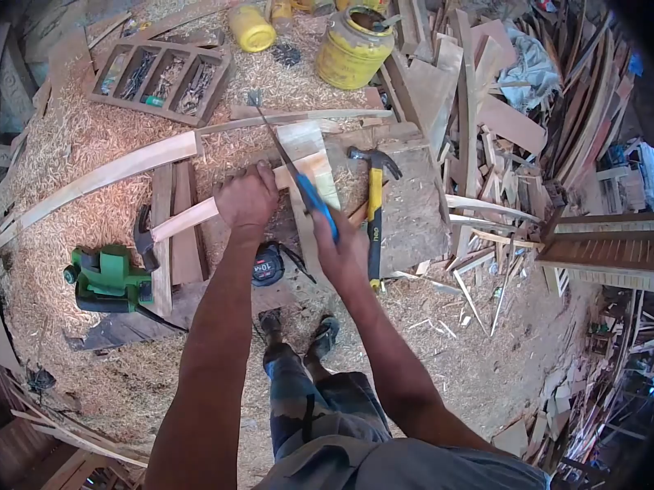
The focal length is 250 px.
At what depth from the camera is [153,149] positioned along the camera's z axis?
1.148 ft

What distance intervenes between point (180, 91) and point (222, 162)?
0.660 ft

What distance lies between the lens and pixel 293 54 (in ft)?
1.703

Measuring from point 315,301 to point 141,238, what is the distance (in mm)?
969

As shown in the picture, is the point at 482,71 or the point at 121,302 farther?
the point at 482,71

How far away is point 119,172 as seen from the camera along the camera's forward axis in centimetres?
34.1

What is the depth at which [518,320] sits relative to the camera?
1486mm

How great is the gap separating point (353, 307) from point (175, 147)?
40.9 centimetres

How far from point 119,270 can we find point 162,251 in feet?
0.344

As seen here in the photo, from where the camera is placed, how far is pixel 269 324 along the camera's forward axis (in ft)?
3.916

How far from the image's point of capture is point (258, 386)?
117.2cm

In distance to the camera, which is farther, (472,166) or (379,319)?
(472,166)

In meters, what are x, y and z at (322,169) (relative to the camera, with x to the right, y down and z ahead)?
(-0.008, -0.148, 0.478)

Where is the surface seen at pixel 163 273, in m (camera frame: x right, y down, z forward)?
(-0.332, 0.057, 0.429)

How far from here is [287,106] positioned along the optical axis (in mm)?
534

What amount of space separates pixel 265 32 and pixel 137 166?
0.417m

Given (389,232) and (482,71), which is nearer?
(389,232)

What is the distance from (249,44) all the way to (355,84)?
0.910 feet

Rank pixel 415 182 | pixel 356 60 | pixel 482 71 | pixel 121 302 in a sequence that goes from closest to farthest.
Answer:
1. pixel 121 302
2. pixel 356 60
3. pixel 415 182
4. pixel 482 71

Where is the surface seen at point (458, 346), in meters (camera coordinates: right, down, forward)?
(0.873, 0.653, 1.388)

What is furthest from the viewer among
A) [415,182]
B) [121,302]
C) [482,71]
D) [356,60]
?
[482,71]

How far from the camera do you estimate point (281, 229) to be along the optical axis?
53.4 centimetres

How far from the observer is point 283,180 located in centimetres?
47.1
